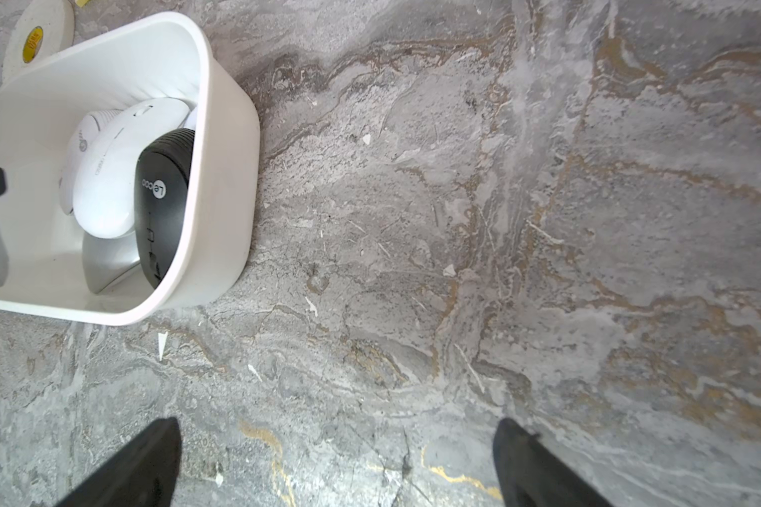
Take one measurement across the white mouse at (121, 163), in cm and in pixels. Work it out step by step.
Physical size ≈ 10.2 cm
Edges: (88, 233), (154, 98)
Size in pixels = √((154 − 88)² + (233 − 98)²) = 150 px
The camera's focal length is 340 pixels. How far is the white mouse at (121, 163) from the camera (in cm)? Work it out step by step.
Distance = focal length × physical size / size in pixels = 340 × 10.2 / 150 = 23.1 cm
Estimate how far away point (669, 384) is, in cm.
13.3
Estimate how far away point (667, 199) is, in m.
0.142
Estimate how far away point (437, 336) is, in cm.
17.1
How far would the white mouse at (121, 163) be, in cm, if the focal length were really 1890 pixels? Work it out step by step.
Distance = focal length × physical size / size in pixels = 1890 × 10.2 / 150 = 128.5 cm
